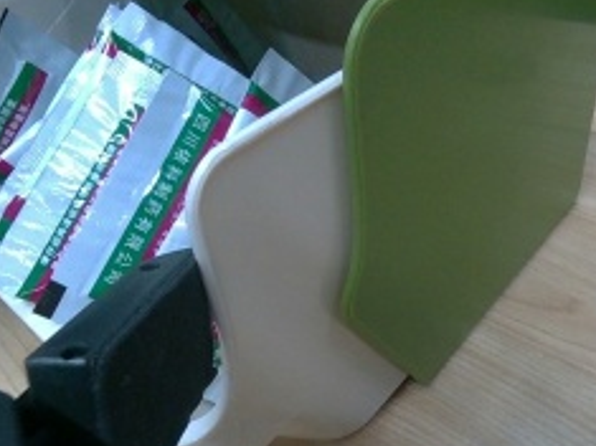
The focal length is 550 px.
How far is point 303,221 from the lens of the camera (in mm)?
99

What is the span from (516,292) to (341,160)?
128 mm

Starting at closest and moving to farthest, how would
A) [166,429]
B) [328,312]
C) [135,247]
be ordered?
1. [166,429]
2. [328,312]
3. [135,247]

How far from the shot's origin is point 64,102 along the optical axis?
6.86 inches

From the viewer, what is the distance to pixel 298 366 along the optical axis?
12.2cm

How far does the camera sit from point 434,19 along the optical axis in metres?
0.110

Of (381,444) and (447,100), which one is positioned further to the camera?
(381,444)

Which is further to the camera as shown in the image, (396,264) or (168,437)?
(396,264)

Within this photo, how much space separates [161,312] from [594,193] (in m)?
0.221

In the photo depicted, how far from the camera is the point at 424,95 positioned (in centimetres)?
11.6

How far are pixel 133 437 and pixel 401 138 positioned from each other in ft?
0.253

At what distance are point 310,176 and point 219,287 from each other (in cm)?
2.4

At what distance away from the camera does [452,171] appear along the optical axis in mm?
138

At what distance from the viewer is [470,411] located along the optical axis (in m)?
0.168

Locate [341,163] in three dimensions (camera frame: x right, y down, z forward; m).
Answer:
(0.008, -0.011, 0.104)

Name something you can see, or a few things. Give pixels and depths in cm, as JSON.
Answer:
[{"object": "white wall", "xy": [277, 295], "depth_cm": 10.2}]

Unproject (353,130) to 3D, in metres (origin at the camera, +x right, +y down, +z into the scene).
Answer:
(0.010, -0.016, 0.095)

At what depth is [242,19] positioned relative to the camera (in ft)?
0.720
